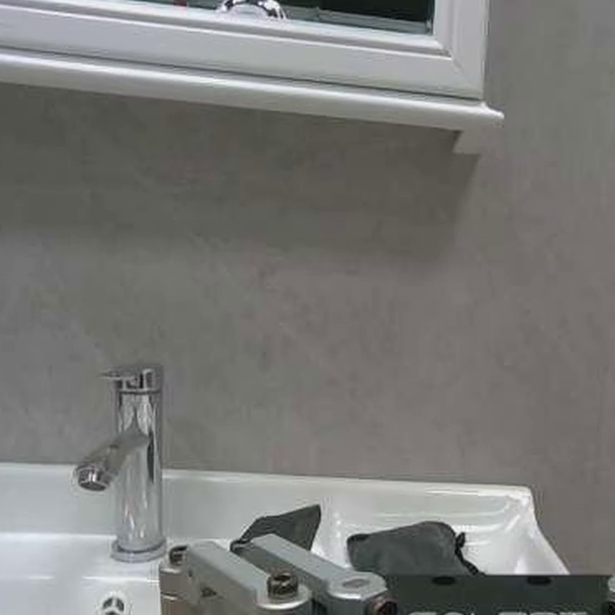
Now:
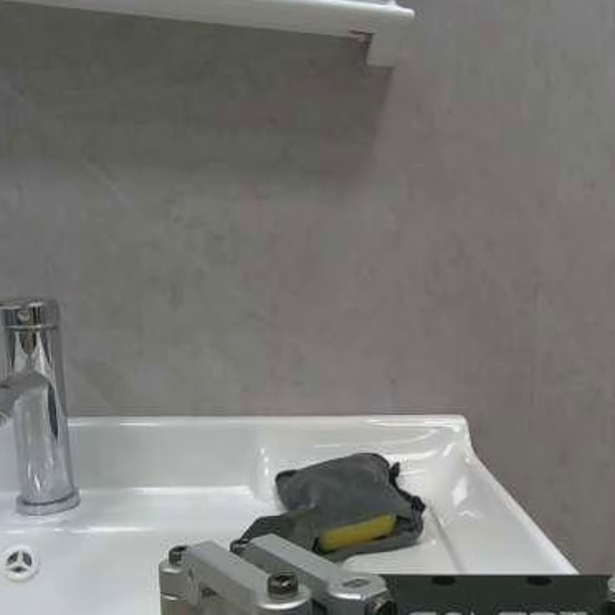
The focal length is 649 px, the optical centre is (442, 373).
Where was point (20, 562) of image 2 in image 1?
[114, 607]
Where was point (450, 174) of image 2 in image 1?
[527, 255]
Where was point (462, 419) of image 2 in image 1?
[527, 491]
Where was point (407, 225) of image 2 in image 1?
[484, 303]
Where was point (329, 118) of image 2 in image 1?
[416, 201]
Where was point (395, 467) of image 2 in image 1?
[461, 536]
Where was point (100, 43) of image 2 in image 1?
[215, 133]
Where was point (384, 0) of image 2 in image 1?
[475, 103]
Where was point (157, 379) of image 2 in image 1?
[243, 437]
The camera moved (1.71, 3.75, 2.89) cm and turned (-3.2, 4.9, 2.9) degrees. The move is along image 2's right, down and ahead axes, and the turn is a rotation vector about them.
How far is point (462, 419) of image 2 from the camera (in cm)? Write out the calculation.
In image 1: (527, 491)
Lens distortion: small
Without the rotation = (527, 491) rotated by (3.2, -4.9, -2.9) degrees = (475, 450)
Parallax in y = 450 - 419 = 31 px
Pixels from centre = 450 - 373 = 77 px
Depth = (focal length * move down - pixels from centre * move ahead) / parallax = (649 * 3.75 - 77 * 2.89) / 31 = (2433.75 - 222.53) / 31 = 2211.22 / 31 = 71.3 cm
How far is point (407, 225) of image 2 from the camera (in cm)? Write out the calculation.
In image 1: (484, 303)
Lens distortion: small
Without the rotation = (484, 303) rotated by (3.2, -4.9, -2.9) degrees = (424, 266)
Parallax in y = 266 - 225 = 41 px
Pixels from centre = 266 - 373 = -107 px
Depth = (focal length * move down - pixels from centre * move ahead) / parallax = (649 * 3.75 - (-107) * 2.89) / 41 = (2433.75 - (-309.23)) / 41 = 2742.98 / 41 = 66.9 cm
